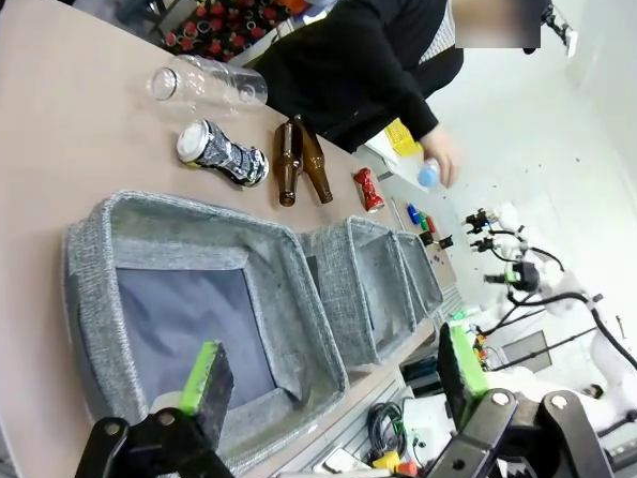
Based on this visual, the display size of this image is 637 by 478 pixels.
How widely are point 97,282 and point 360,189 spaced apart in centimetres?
89.6

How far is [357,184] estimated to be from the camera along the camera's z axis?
1.064 m

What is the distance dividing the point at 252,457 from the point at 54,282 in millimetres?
211

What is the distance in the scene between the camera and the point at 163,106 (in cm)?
47.2

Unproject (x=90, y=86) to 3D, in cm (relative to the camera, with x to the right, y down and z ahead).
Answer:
(-25.9, -17.4, 36.5)

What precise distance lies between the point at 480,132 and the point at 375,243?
3181 millimetres

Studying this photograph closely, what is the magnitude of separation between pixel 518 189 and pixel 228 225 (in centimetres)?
354.2

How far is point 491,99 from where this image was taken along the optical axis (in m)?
3.265

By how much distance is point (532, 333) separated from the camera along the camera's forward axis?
303.0cm

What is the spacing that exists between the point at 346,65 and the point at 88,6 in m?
1.715

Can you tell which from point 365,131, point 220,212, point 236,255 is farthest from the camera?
point 365,131

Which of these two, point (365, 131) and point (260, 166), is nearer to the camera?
point (260, 166)

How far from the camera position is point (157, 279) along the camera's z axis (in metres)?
0.360

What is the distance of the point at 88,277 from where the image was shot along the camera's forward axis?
0.793 feet

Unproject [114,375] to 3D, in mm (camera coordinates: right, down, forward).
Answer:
(-136, 91, 224)

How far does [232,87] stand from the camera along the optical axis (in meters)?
0.530

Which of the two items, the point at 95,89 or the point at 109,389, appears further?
the point at 95,89

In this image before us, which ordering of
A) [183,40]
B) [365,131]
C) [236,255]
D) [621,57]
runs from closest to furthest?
[236,255]
[365,131]
[183,40]
[621,57]

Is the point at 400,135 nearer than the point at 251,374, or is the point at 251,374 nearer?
the point at 251,374

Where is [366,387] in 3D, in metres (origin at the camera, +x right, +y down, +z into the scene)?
(0.086, 0.264, 0.655)

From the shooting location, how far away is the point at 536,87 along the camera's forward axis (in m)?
3.062

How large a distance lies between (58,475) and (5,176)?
0.240 meters

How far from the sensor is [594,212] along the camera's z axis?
2.863 metres
